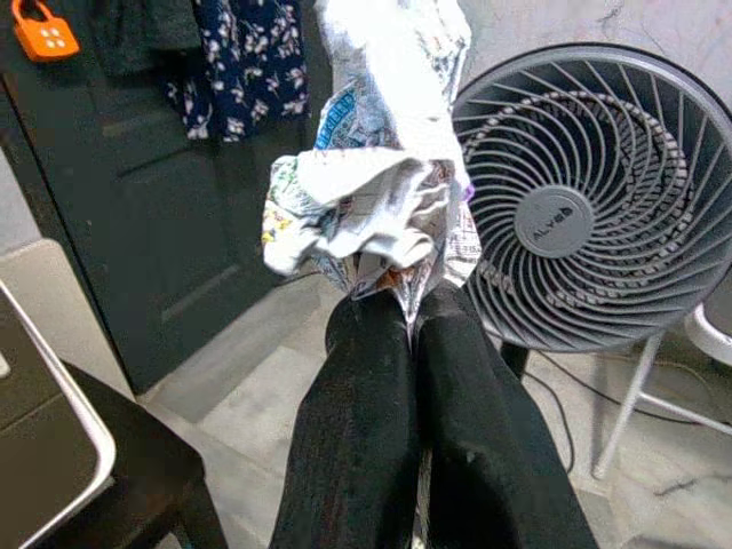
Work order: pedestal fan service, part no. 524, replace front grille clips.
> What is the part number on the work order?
The part number is 524.
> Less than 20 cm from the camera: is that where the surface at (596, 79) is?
No.
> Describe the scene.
Two black gripper jaws hold a crumpled bundle of white cloth and printed, newspaper-like material above a pale floor. A large round fan stands on the right, and a dark door with clothes hanging on it is on the left. An orange padlock-shaped object is near the top left corner.
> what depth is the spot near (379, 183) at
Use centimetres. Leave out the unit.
7.5
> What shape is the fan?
Round
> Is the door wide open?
No, it looks closed.
